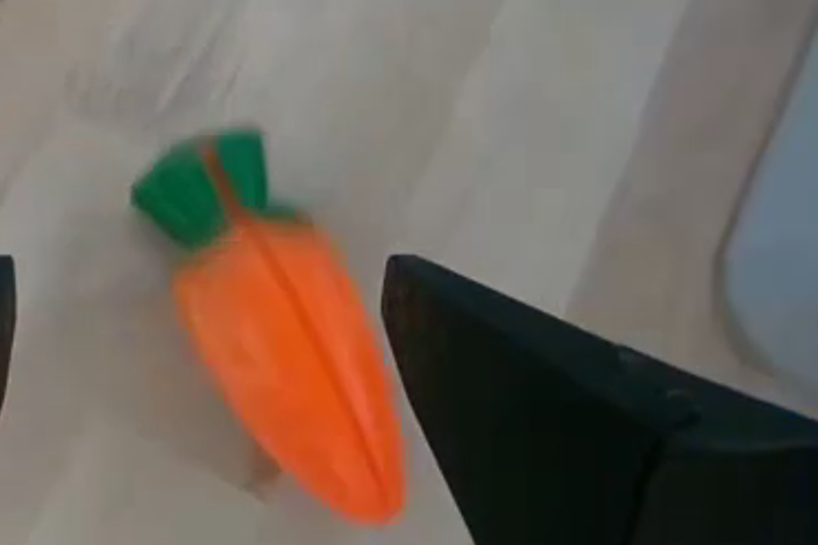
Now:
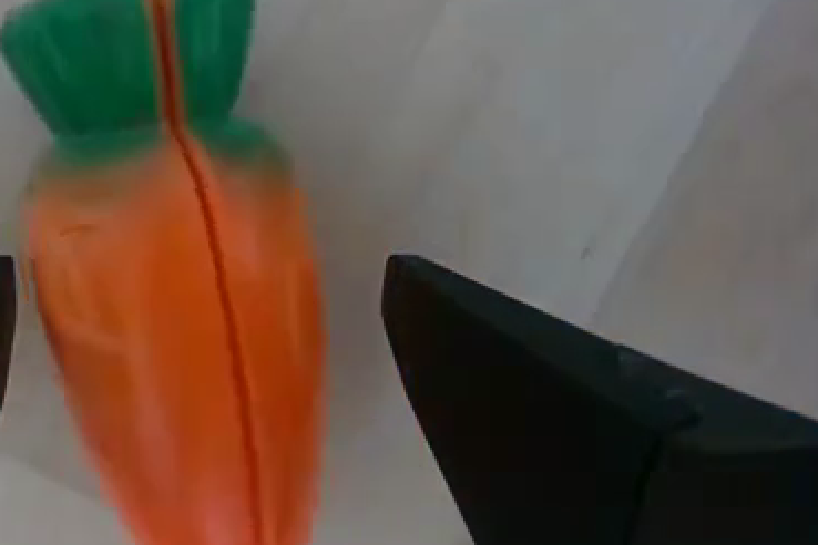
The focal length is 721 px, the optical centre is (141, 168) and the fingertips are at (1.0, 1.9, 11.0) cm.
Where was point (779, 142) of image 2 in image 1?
[650, 238]
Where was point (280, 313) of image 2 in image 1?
[349, 338]
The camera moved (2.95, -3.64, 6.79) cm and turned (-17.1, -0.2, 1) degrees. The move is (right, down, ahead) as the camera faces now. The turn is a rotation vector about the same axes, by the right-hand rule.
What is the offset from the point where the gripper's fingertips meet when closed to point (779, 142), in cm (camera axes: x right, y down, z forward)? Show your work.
In image 1: (650, 238)
Lens distortion: small
Corrected for the turn = (650, 238) rotated by (17.1, 0.2, -1) degrees = (662, 11)
Parallax in y = 11 − 142 = -131 px
Pixels from centre = 11 − 168 = -157 px
Depth = (focal length × move down − pixels from centre × move ahead) / parallax = (721 × (-3.64) − (-157) × 6.79) / (-131) = (-2624.44 − (-1066.03)) / (-131) = -1558.41 / (-131) = 11.9 cm
Right of the camera ≈ 10.7 cm
Down from the camera ≈ -0.4 cm
From the fingertips = (right, down, depth) − fingertips = (10.7, -0.4, 11.9) − (1.0, 1.9, 11.0) = (9.7, -2.3, 0.9) cm
Would closing now pinch that exact spot? no
